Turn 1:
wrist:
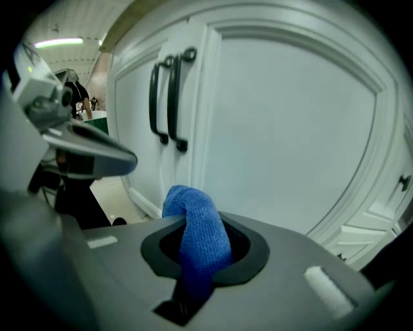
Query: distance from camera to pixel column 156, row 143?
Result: about 0.156 metres
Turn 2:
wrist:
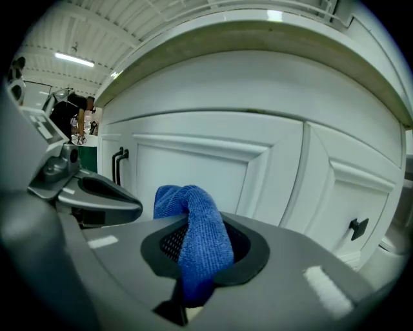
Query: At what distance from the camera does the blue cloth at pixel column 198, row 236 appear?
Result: about 0.054 metres
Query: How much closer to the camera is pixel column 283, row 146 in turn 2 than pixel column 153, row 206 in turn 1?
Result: 0.184 metres
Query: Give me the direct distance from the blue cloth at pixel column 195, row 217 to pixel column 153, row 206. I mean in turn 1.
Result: about 0.265 metres
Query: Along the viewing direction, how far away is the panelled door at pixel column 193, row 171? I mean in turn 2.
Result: about 0.120 metres
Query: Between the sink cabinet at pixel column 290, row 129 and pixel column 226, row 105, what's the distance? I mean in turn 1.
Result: about 0.067 metres
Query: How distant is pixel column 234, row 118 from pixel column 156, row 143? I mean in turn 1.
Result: about 0.132 metres
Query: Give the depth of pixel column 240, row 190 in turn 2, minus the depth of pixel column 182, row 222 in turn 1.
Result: 0.025 metres
